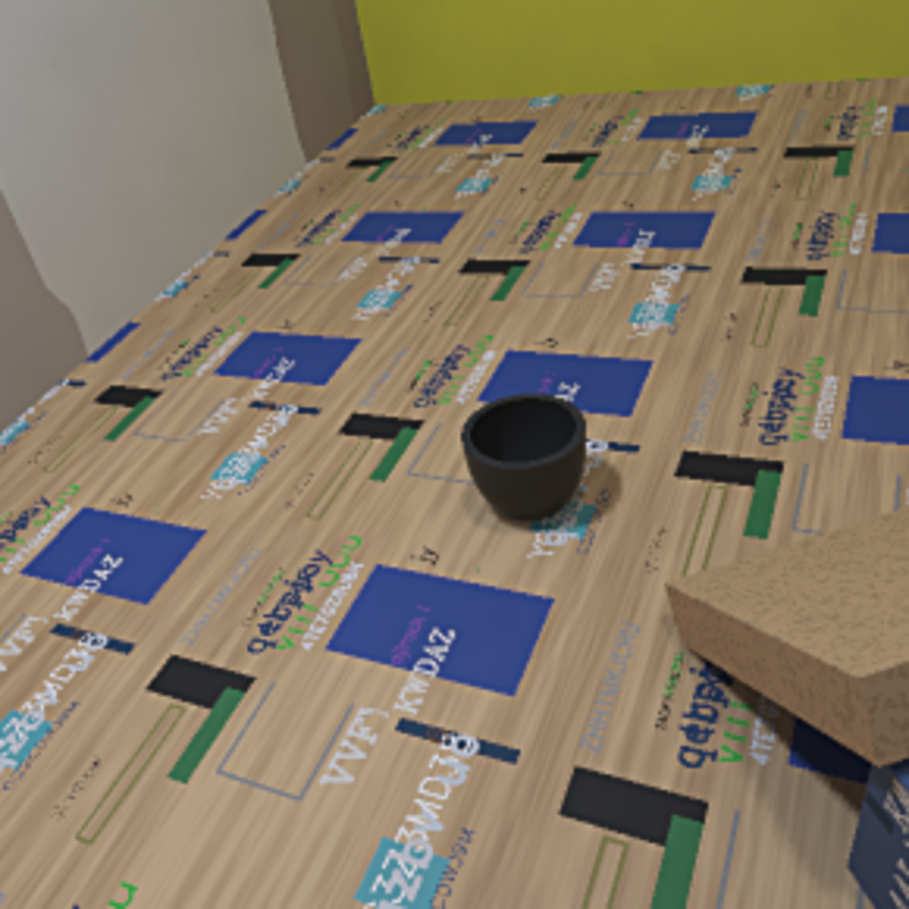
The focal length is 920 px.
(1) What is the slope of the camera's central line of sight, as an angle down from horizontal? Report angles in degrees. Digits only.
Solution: 38
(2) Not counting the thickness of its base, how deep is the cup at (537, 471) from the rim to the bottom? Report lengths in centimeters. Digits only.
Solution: 3.6
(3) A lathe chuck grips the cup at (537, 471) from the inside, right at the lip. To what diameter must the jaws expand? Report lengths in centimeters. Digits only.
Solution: 4.8
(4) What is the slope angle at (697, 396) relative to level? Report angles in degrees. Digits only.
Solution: 0
